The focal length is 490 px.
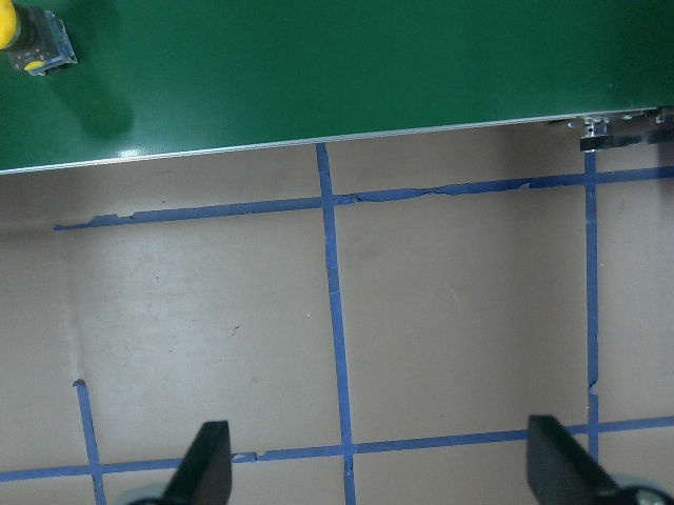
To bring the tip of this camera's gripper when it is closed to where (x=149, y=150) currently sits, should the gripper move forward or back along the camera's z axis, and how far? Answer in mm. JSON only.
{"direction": "forward", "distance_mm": 200}

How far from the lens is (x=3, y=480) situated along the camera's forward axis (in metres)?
0.474

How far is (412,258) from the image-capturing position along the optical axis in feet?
1.463

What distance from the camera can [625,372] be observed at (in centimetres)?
46.2

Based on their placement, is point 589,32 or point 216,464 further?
point 589,32

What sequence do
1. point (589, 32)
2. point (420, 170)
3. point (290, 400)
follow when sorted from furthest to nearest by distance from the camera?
point (290, 400) → point (420, 170) → point (589, 32)

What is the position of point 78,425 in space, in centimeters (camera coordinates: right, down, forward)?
(-24.9, 16.5, 46.6)

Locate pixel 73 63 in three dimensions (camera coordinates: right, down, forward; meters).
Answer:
(-0.192, -0.137, 0.352)

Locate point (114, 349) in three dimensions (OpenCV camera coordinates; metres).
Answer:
(-0.210, 0.091, 0.457)

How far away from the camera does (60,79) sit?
35.3 cm

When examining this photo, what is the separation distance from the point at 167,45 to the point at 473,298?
0.327 m

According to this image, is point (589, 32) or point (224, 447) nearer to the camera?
point (224, 447)

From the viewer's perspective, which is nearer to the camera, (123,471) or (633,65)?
(633,65)

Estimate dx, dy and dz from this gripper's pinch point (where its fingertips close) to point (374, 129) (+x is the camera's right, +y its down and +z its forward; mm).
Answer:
(14, -148, 199)

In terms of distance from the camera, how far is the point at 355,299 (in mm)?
451

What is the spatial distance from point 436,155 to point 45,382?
420mm

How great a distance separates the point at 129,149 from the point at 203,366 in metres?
0.210

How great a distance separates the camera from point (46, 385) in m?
0.461

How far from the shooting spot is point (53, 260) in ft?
1.459

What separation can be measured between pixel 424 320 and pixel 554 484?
1.080 feet

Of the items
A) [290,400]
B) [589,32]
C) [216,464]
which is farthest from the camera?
[290,400]

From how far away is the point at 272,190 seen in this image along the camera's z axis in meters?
0.437

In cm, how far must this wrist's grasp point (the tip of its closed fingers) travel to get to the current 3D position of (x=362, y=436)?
33.1

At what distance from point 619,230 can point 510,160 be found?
0.121m

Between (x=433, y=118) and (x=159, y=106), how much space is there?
200mm

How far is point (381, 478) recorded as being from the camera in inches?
18.71

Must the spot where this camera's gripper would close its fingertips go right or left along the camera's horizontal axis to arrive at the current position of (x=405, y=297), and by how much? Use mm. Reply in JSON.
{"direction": "right", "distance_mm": 50}
